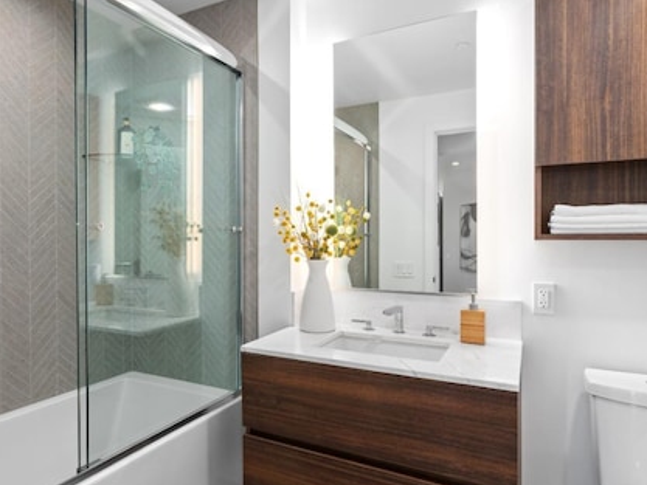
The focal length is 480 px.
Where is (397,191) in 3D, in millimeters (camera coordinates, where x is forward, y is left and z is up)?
(2145, -317, 224)

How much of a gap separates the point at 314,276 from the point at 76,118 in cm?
108

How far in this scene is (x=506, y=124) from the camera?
1.94m

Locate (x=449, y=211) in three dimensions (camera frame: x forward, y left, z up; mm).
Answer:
(2028, -507, 127)

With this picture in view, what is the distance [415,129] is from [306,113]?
1.74 ft

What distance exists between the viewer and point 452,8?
2.02 meters

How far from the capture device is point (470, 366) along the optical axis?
155cm

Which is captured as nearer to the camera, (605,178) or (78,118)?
(78,118)

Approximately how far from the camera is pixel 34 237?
2.15 m

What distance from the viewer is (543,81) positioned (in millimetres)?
1742

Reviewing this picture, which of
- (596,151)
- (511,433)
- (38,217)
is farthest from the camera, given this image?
(38,217)

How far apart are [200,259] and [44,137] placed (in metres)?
0.98

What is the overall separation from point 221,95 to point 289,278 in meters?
0.89

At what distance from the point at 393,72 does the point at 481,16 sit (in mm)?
393

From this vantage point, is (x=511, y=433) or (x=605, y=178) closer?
(x=511, y=433)

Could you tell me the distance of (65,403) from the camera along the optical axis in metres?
2.19

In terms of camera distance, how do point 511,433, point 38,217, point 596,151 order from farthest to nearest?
point 38,217 > point 596,151 > point 511,433

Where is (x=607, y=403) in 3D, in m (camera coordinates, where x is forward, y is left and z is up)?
(1.61, -0.89, -0.51)

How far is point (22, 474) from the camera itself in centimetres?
185

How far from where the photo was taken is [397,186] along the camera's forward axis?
84.4 inches

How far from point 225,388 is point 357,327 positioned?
0.66 metres

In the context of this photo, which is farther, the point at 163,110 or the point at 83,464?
the point at 163,110

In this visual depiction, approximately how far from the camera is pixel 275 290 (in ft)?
7.40
